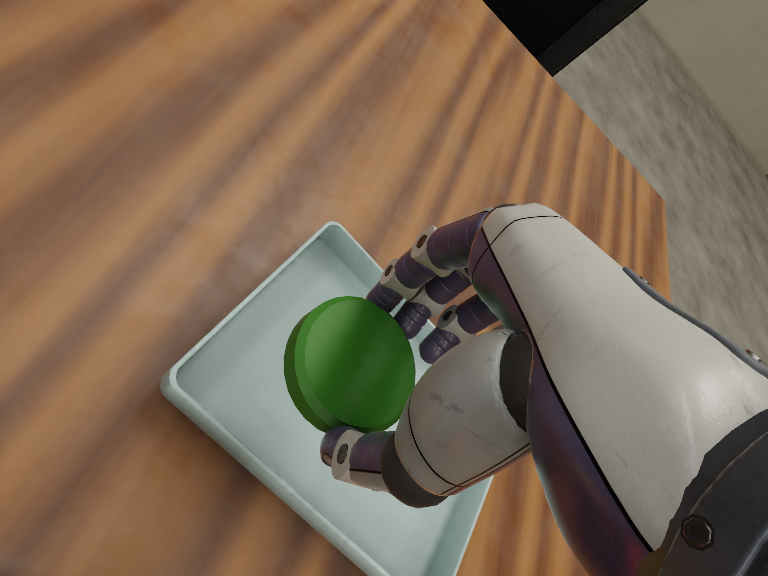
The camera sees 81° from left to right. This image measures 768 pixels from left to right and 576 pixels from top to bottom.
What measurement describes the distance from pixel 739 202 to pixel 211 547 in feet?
17.307

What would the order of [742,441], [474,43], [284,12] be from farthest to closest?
[474,43], [284,12], [742,441]

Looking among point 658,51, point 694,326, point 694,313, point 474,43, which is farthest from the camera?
point 658,51

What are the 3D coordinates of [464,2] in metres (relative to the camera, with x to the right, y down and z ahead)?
(0.113, -0.400, 0.627)

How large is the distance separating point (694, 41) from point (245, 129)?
5592 millimetres

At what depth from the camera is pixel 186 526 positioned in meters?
0.242

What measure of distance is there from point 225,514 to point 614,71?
13.043 ft

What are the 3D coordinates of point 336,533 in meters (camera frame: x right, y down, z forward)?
(-0.027, 0.140, 0.255)

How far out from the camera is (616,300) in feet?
0.291

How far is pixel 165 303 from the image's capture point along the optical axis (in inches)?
10.73

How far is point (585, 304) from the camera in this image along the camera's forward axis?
0.089 metres

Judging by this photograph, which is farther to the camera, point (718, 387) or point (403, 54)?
point (403, 54)

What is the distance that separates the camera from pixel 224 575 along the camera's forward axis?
244 mm

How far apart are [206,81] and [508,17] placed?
1231 mm

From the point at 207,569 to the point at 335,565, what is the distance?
78 mm

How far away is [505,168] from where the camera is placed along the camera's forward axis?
54.6 cm

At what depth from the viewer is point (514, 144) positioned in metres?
0.577

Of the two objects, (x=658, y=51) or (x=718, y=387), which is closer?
(x=718, y=387)

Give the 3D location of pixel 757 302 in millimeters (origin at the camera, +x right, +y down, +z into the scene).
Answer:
(2911, 113, 3487)

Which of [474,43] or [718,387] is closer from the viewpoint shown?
[718,387]

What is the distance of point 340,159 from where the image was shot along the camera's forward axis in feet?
1.293

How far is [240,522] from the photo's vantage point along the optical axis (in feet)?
0.843

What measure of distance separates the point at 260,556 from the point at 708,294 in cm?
347.8
